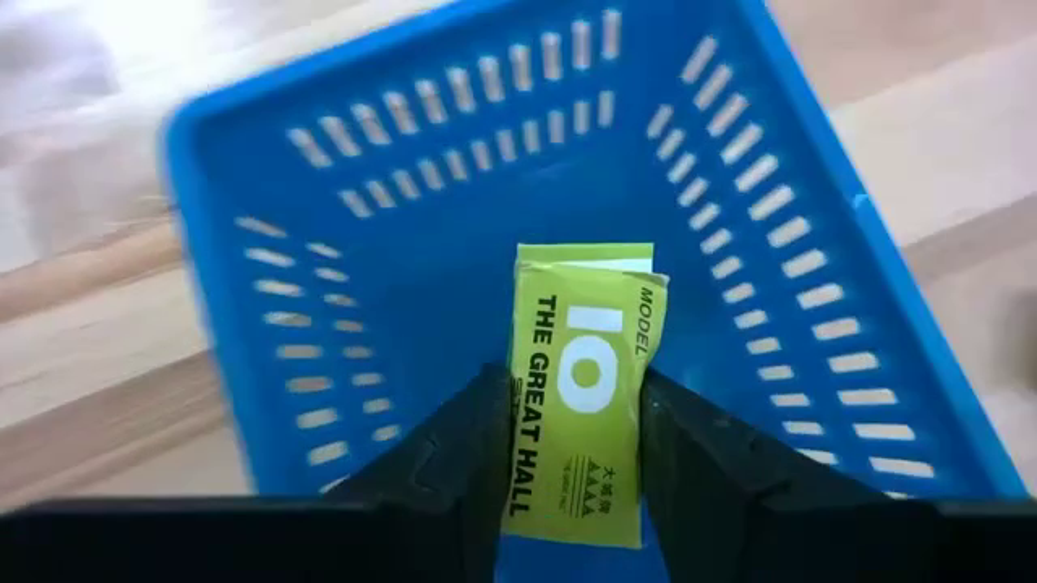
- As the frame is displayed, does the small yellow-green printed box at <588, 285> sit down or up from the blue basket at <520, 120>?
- down
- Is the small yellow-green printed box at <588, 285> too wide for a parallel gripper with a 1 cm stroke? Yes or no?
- yes
